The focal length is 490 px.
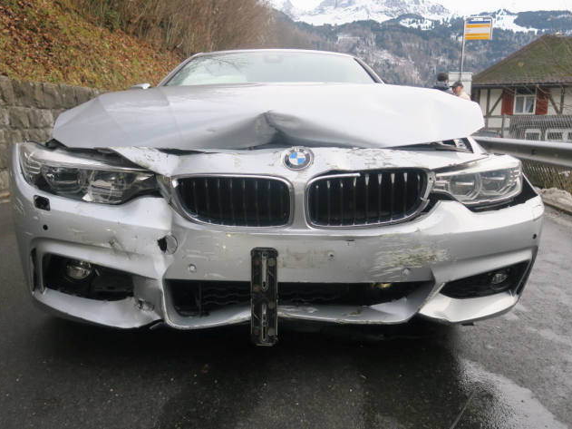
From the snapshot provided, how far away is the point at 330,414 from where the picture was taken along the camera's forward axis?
169cm

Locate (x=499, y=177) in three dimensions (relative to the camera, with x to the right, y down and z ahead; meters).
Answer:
(0.89, -0.16, 2.08)

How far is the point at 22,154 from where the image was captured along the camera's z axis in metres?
2.08

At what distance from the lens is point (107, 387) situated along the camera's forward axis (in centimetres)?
183

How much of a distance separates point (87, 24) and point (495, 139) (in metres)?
11.3

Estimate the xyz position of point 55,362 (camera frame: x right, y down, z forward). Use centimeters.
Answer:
(-96, 61, 201)

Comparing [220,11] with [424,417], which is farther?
[220,11]

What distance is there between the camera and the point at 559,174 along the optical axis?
7.16 m

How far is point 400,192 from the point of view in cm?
190

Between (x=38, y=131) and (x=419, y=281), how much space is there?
7892 millimetres

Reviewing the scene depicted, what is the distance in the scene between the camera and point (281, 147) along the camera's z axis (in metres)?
1.96

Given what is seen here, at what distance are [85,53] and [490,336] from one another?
38.5ft

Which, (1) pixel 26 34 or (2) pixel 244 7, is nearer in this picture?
(1) pixel 26 34

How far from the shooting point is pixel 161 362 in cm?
200

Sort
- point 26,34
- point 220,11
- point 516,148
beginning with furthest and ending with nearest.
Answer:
1. point 220,11
2. point 26,34
3. point 516,148

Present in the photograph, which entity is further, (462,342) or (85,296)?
(462,342)

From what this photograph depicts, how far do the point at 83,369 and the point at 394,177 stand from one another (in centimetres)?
145

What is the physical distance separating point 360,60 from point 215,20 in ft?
57.0

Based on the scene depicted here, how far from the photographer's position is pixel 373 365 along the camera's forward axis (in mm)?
2027

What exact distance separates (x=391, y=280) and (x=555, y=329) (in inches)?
46.5

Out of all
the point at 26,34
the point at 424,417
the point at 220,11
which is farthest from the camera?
the point at 220,11

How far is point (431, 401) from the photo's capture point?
5.89 ft

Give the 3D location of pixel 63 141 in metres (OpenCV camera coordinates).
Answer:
(-0.97, -0.32, 2.11)
